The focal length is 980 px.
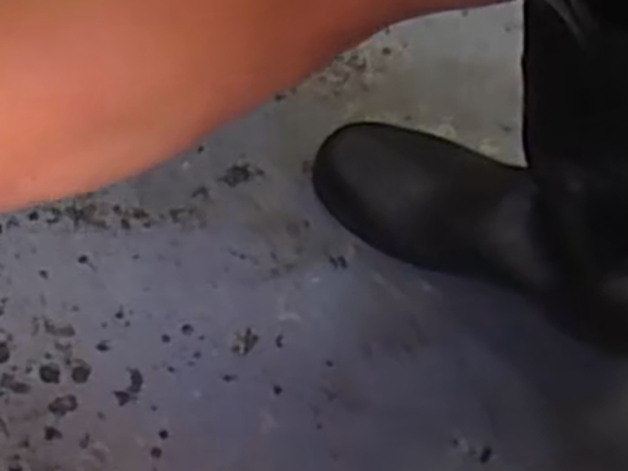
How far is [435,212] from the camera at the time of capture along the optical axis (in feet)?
2.210

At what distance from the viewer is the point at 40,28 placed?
0.891 feet

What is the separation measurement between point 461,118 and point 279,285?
0.203 metres

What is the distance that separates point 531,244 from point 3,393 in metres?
0.355

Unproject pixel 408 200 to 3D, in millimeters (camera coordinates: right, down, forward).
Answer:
(58, -24, 672)

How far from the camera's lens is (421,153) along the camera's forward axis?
0.706m

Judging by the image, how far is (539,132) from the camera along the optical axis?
613mm

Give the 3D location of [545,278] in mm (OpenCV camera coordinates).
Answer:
(142, 26, 676)

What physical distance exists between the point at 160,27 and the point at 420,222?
0.407 meters

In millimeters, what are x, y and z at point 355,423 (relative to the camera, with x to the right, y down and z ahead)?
(24, 122, 669)

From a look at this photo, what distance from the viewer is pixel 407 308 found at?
28.08 inches

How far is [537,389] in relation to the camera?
70.4 centimetres

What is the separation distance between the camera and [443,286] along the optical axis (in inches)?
28.60

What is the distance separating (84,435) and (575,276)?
325 millimetres

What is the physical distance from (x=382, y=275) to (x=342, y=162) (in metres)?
0.097

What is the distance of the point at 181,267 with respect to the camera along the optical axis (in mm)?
695

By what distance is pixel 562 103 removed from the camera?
58.1 cm
